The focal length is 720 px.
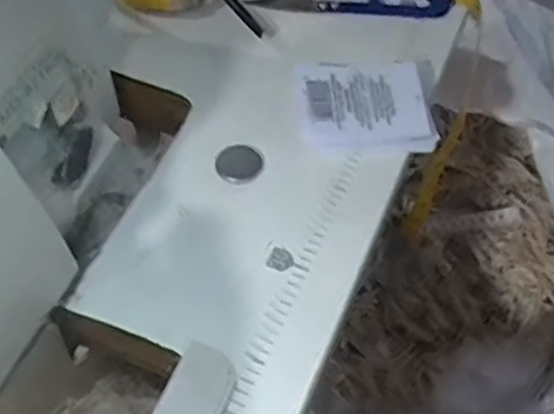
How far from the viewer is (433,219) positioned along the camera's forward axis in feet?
2.32

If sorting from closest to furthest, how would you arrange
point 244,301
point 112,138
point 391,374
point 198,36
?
point 244,301 → point 112,138 → point 198,36 → point 391,374

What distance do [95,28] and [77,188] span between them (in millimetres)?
76

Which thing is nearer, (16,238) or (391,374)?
(16,238)

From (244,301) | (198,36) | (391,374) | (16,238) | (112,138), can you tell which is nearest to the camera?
(16,238)

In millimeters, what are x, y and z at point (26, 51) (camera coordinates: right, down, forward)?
(-97, -60, 280)

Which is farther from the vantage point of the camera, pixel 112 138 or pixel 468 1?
pixel 468 1

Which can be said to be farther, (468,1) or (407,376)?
(407,376)

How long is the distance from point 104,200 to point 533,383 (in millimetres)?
558

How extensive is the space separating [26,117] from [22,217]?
4.6 cm

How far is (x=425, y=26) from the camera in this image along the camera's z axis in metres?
0.42

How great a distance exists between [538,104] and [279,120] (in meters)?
0.35

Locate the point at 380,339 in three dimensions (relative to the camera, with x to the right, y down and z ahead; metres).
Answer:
(0.107, 0.137, 0.739)

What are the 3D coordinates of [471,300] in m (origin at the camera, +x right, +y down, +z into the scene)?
(0.196, 0.094, 0.720)

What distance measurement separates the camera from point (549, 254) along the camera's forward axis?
712 millimetres

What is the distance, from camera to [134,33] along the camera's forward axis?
1.357ft

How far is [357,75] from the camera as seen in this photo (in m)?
0.37

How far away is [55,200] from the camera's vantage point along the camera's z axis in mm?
320

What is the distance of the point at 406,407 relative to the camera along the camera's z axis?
2.429 ft

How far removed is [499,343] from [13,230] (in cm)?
58.9

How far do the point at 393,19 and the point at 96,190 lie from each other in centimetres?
20.3

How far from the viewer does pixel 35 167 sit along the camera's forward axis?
1.008ft

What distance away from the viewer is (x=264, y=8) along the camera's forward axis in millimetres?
427
